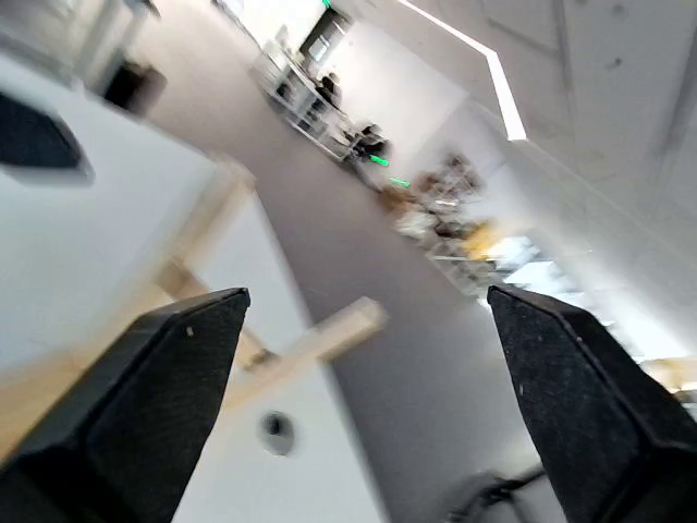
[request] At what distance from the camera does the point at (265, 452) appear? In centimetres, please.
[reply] 39.3cm
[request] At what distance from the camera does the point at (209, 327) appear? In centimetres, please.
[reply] 8.1cm
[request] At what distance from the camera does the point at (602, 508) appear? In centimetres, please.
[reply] 5.6cm
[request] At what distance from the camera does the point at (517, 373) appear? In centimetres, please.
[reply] 8.4cm
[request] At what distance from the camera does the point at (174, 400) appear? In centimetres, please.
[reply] 6.6cm
